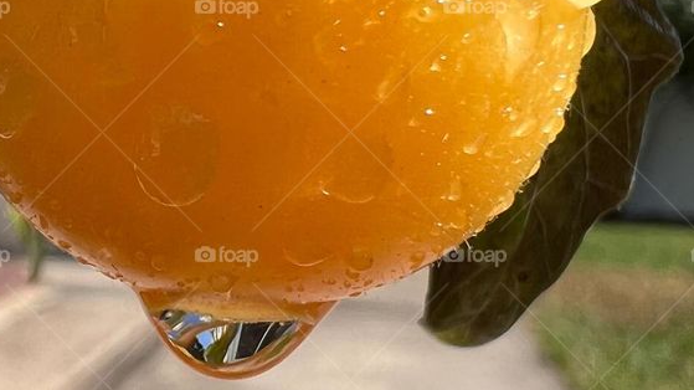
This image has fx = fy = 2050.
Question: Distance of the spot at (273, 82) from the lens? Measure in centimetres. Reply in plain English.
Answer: The spot at (273, 82) sits 7.8 cm from the camera.

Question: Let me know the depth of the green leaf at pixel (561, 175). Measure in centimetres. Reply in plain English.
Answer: In this image, the depth of the green leaf at pixel (561, 175) is roughly 10.2 cm.

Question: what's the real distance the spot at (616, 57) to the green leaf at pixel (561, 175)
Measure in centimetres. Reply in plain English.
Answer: The estimated distance from the green leaf at pixel (561, 175) to the spot at (616, 57) is 0.6 cm.

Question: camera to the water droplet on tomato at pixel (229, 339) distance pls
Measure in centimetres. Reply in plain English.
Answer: The picture puts the water droplet on tomato at pixel (229, 339) at a depth of 9.4 cm.

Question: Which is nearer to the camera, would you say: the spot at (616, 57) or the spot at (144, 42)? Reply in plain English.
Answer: In the comparison between the spot at (616, 57) and the spot at (144, 42), the closer to the camera is the spot at (144, 42).

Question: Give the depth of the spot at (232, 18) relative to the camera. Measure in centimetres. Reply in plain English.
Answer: Relative to the camera, the spot at (232, 18) sits at a depth of 7.7 cm.

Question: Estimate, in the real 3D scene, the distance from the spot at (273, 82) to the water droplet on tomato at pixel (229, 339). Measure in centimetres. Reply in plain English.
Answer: The actual distance between the spot at (273, 82) and the water droplet on tomato at pixel (229, 339) is close to 2.0 cm.

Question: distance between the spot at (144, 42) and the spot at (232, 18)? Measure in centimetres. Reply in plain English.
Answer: From the spot at (144, 42) to the spot at (232, 18) it is 0.4 cm.

